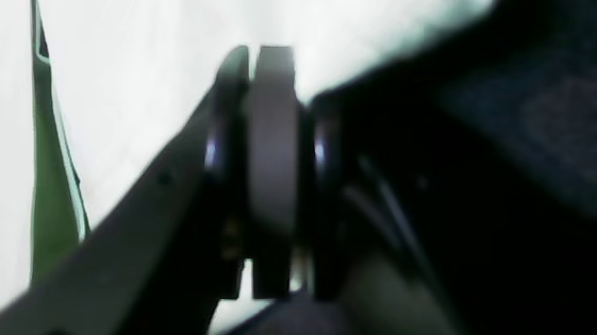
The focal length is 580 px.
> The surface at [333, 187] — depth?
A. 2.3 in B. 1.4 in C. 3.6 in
C
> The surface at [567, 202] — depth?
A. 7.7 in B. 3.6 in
B
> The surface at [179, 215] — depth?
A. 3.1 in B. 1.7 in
A
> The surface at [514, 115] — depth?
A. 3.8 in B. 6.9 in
A
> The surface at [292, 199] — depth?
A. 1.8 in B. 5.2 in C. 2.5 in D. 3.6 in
D
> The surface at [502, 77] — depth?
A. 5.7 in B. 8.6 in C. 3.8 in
C
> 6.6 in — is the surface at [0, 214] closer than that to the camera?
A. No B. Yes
A
